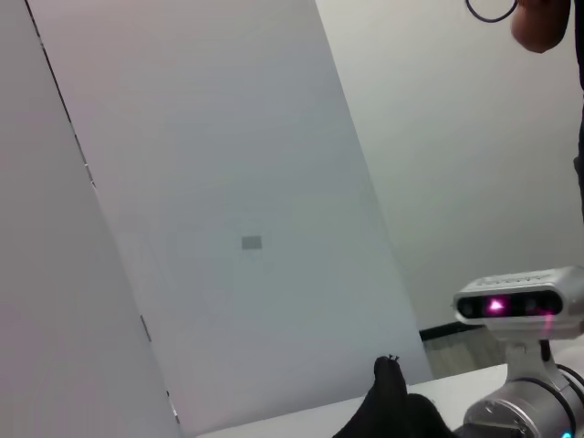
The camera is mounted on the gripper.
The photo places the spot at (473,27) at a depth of 220 cm.
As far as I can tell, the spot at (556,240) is 231 cm from the camera.
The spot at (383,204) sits 232 cm from the camera.
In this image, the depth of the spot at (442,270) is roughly 235 cm.
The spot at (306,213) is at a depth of 85 cm.
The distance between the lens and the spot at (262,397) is 89 cm.
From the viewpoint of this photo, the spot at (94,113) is 85 cm away.
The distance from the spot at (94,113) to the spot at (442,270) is 181 cm.
